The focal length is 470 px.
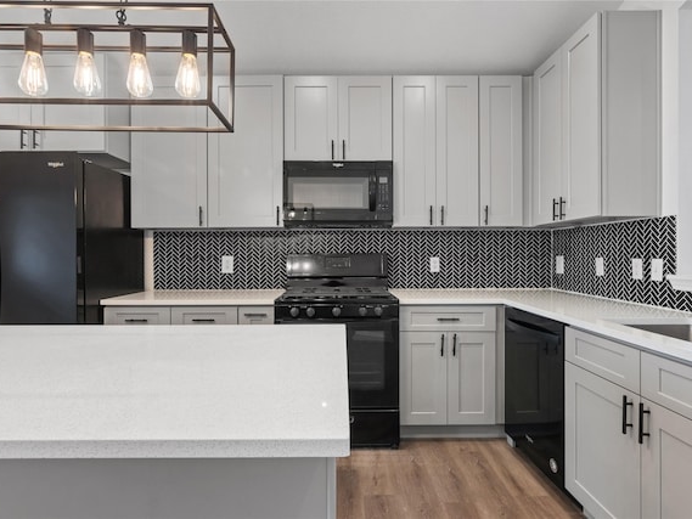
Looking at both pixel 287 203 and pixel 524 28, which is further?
pixel 287 203

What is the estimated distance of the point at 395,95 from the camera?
3146 mm

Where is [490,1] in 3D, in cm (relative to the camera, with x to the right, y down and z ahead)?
(71, -127, 233)

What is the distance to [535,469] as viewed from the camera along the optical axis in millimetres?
2540

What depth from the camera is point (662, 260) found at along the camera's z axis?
2311mm

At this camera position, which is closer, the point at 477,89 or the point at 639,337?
the point at 639,337

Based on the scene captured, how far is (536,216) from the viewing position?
9.97 feet

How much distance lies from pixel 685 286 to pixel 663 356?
2.71 ft

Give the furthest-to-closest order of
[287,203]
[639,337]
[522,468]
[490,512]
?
[287,203]
[522,468]
[490,512]
[639,337]

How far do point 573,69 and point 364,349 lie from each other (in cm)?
193

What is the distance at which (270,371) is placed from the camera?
109cm

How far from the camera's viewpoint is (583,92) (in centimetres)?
241

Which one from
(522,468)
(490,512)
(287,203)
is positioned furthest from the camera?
(287,203)

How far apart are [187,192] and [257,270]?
2.44ft

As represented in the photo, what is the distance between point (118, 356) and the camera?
1.22 meters

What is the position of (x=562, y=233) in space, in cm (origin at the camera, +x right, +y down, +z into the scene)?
(155, -18, 339)

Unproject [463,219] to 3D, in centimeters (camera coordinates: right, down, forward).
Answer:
(80, -27, 319)

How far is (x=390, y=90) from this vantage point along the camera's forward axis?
3.15 m

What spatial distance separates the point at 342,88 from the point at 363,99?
16cm

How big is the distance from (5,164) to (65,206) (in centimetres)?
39

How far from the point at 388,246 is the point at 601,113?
5.30ft

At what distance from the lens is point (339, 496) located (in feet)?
7.42
